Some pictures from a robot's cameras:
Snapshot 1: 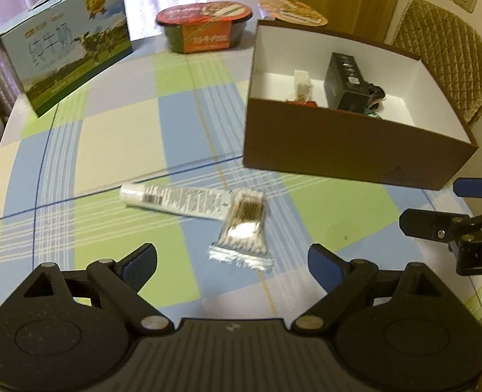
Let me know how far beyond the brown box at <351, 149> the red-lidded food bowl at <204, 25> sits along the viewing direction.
Something like 0.139 m.
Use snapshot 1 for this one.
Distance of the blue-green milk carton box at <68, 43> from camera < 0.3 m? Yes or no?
No.
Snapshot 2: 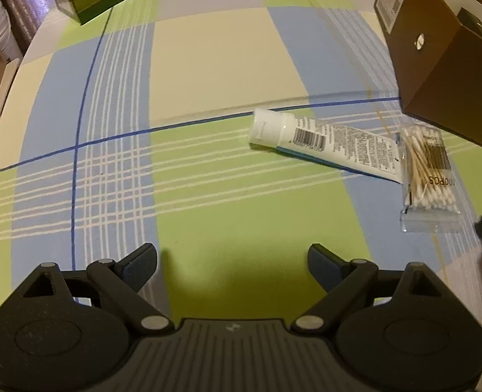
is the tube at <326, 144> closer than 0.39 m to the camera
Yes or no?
Yes.
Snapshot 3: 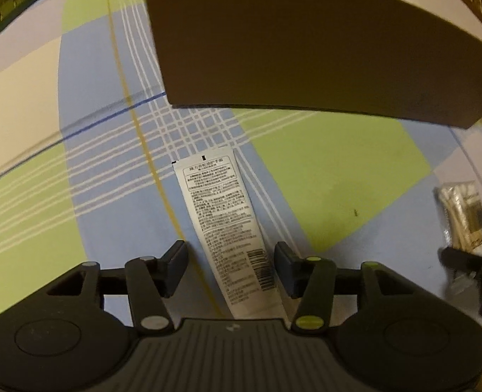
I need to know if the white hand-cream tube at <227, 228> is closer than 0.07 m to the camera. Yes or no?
No.
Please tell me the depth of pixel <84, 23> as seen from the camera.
It's 0.236 m away.
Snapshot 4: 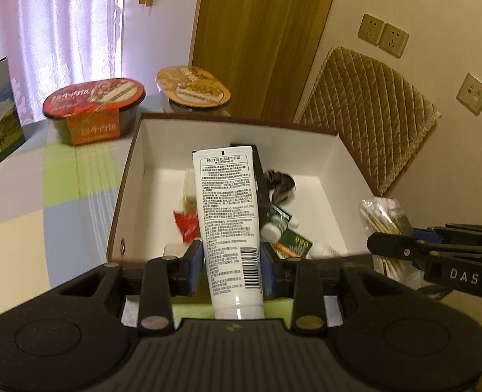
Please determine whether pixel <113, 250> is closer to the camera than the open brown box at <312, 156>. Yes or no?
Yes.
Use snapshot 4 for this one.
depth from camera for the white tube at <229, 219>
I'd say 0.158 m.
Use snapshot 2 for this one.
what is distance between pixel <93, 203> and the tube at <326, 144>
Straight line: 0.184 m.
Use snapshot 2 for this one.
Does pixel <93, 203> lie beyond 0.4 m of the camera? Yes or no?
No.
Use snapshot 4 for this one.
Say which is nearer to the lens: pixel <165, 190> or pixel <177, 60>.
Pixel <165, 190>, by the look of it.
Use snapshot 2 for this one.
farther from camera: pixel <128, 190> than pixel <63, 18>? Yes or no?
No.
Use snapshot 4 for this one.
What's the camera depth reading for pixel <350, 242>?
It's roughly 0.399 m from the lens.
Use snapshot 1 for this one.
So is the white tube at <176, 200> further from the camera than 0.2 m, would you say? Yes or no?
Yes.
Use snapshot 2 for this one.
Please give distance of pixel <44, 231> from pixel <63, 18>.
Somewhere around 0.345 m.
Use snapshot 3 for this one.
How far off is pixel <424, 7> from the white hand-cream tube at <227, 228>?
Around 0.405 m.
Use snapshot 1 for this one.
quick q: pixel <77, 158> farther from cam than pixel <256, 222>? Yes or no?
Yes.
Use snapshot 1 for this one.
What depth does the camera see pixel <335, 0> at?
Its depth is about 0.617 m.
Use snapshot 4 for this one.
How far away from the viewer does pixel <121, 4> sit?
Roughly 0.926 m.
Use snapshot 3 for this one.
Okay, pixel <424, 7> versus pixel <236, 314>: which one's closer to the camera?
It looks like pixel <236, 314> is nearer.
